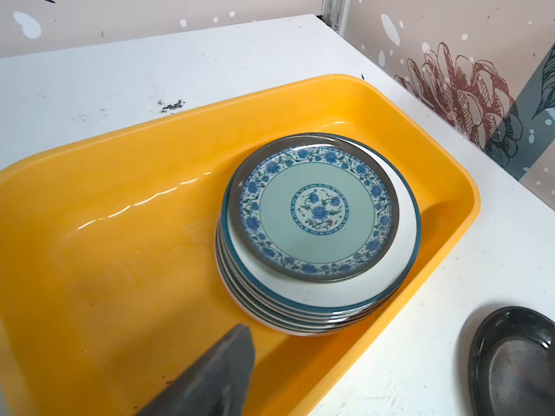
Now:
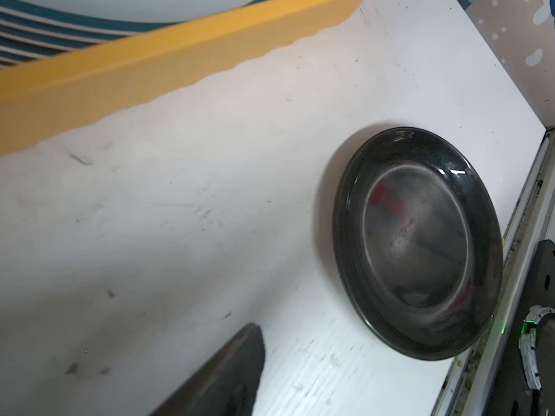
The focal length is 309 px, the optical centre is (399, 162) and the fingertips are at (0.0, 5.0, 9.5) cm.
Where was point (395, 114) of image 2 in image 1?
[493, 294]
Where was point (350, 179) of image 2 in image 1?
[475, 355]
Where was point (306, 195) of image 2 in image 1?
[446, 377]
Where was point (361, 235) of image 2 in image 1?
[490, 402]
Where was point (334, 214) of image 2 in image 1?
[469, 388]
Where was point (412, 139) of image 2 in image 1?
[510, 319]
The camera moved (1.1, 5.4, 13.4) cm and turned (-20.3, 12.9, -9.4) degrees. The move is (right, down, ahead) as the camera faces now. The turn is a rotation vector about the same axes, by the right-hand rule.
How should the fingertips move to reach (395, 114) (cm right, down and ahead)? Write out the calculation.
Match in image 1: (493, 294)
Lens distortion: small, but non-square pixels can throw off triangulation
Depth ≈ 26.3 cm
Right of the camera ≈ -0.3 cm
Down from the camera ≈ -3.8 cm
From the fingertips = (right, down, depth) - fingertips = (-0.3, -3.8, 26.3) - (0.0, 5.0, 9.5) = (-0.3, -8.8, 16.8) cm
Between the fingers? no
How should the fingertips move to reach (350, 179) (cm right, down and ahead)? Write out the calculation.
Match in image 1: (475, 355)
Lens distortion: small, but non-square pixels can throw off triangulation
Depth ≈ 19.8 cm
Right of the camera = (x - centre x) · depth / focal length = (350 - 399) · 19.8 / 309 = -3.1 cm
Down from the camera = (y - centre y) · depth / focal length = (179 - 162) · 19.8 / 309 = 1.1 cm
From the fingertips = (right, down, depth) - fingertips = (-3.1, 1.1, 19.8) - (0.0, 5.0, 9.5) = (-3.1, -3.9, 10.3) cm
Between the fingers? no
